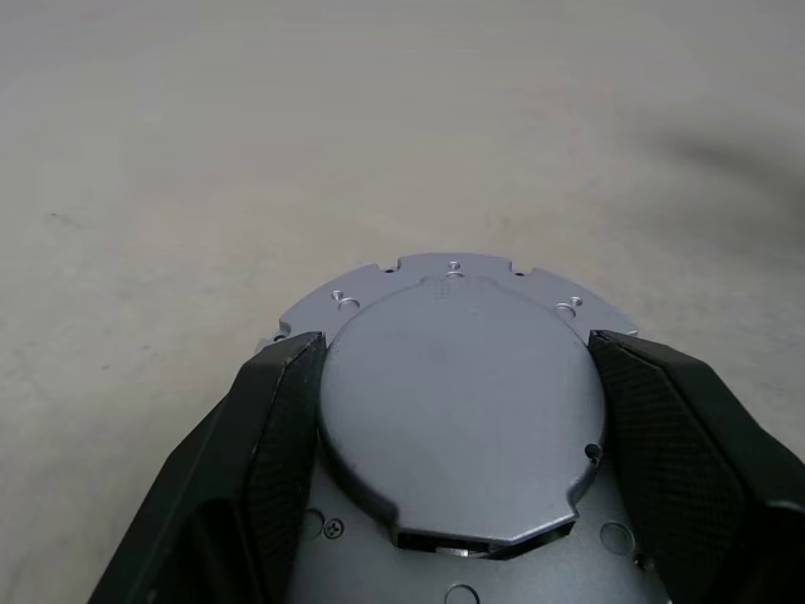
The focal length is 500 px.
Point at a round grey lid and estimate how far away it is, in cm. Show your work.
Location: (453, 404)
Edge pixels: (321, 397), (604, 422)
Size in the image = sqrt((604 - 321)**2 + (422 - 397)**2) = 284 px
Actual size ~ 4.8 cm
Distance = focal length * actual size / size in the image = 500 * 4.8 / 284 = 8.5 cm
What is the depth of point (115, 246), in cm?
15.0
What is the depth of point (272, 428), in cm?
6.7
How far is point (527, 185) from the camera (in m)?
0.19
